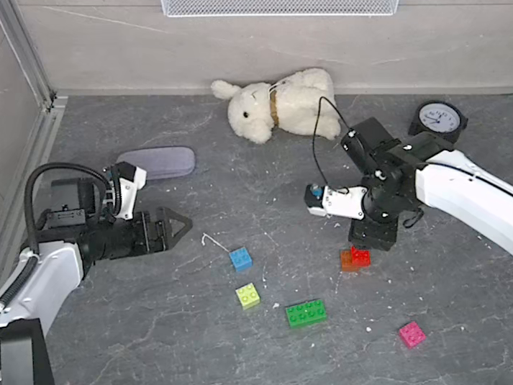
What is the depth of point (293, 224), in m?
1.009
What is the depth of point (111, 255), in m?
0.769
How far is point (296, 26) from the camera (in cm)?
113.3
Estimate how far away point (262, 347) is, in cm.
86.4
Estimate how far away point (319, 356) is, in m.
0.854
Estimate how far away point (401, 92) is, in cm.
124.4
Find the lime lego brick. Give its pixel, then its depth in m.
(248, 295), 0.901 m
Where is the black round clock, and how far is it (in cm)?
(439, 124), 113.4 cm
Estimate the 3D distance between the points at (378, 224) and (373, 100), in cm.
48.3
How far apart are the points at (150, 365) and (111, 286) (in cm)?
16.0
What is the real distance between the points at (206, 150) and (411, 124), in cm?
44.4
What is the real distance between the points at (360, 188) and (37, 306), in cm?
47.9
